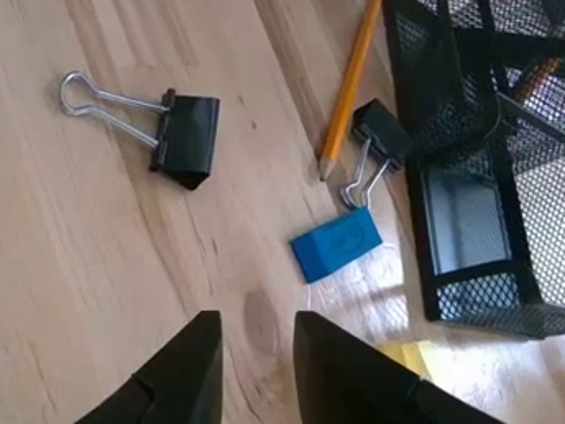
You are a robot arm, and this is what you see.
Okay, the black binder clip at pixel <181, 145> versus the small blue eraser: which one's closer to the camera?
the black binder clip
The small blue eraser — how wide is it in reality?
1.8 cm
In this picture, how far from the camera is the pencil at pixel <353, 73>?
27.3 cm
